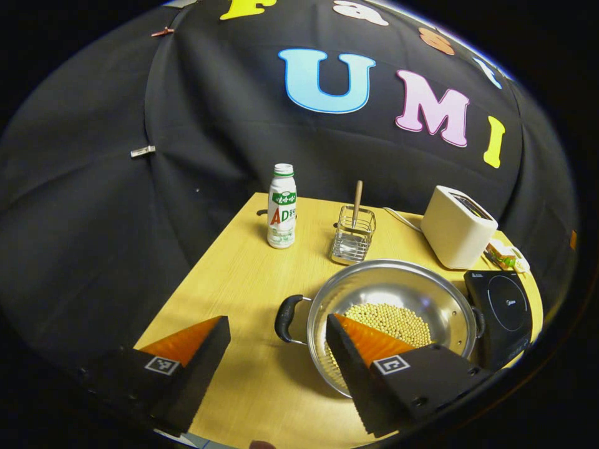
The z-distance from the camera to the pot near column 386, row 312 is 29 cm.
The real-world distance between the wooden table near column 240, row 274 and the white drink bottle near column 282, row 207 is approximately 17 cm.
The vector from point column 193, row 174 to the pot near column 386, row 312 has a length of 78 cm.
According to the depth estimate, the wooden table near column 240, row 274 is 36 cm from the camera.
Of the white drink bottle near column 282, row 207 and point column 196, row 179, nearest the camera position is the white drink bottle near column 282, row 207.
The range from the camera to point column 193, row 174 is 67 cm.
